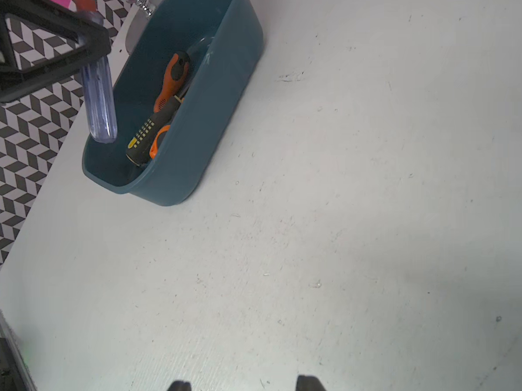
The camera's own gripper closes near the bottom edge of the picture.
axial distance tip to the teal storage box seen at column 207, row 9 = 35.8 cm
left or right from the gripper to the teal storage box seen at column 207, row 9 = Left
